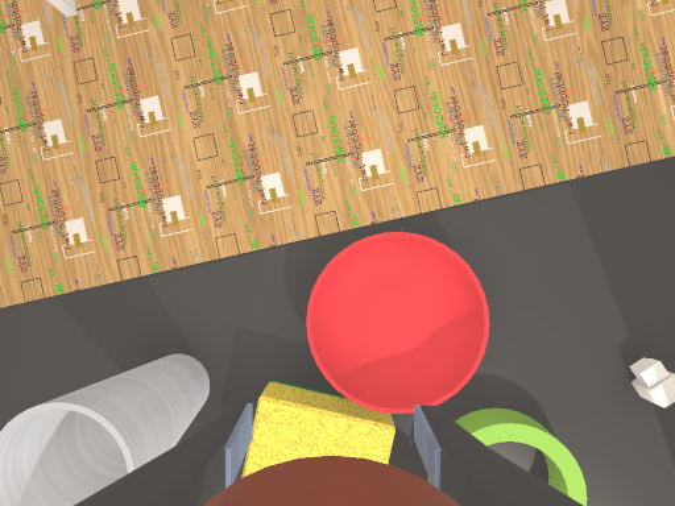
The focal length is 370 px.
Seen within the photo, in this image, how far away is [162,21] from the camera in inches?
47.05

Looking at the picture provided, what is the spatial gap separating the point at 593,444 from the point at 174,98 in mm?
1334

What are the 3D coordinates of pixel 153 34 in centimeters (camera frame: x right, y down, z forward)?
(-59.6, -70.8, 119.6)

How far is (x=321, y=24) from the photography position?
117.9 centimetres

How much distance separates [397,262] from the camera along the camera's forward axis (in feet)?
0.870

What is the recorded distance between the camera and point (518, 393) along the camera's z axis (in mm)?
270

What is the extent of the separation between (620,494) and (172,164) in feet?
4.185

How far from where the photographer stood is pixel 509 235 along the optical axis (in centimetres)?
27.0

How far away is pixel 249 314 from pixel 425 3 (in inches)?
50.06

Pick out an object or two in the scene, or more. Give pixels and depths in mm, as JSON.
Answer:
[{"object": "sponge", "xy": [314, 427], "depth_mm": 238}, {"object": "cup", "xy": [83, 448], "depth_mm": 211}, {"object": "plug", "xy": [654, 381], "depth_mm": 252}, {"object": "bowl", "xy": [397, 322], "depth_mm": 268}]

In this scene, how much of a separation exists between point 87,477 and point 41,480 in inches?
0.89

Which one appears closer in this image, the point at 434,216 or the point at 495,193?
the point at 434,216

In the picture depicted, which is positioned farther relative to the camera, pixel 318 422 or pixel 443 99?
pixel 443 99

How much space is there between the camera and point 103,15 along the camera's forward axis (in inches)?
47.28

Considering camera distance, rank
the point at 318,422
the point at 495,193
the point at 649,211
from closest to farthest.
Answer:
the point at 318,422 < the point at 649,211 < the point at 495,193

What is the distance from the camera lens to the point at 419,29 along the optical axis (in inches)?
46.05

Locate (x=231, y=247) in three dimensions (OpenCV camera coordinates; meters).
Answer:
(-0.343, -0.019, 1.191)

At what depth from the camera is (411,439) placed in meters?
0.272
